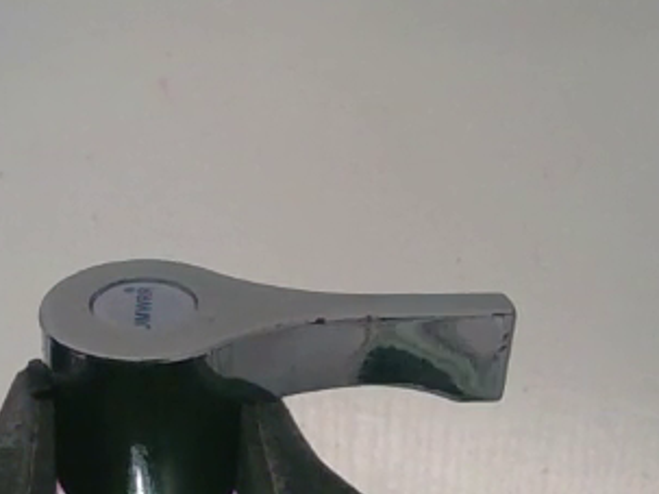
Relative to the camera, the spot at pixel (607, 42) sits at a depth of 28 cm.
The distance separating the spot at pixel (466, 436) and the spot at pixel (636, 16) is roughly 14 cm.
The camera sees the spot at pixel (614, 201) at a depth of 28 cm.
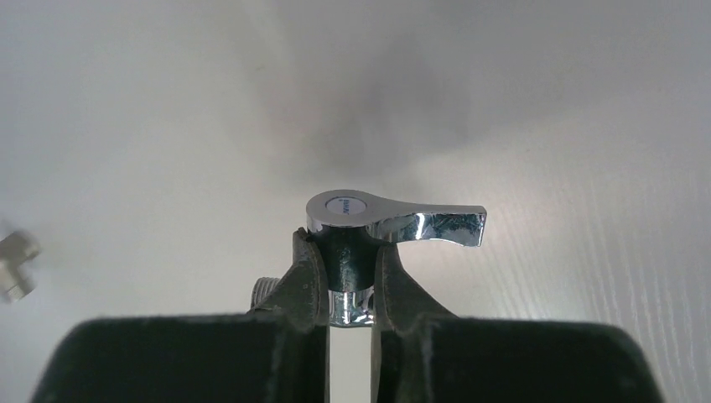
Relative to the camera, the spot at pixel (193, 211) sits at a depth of 23 cm.
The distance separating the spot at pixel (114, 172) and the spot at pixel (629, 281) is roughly 30 cm.
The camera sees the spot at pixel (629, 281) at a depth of 17 cm.
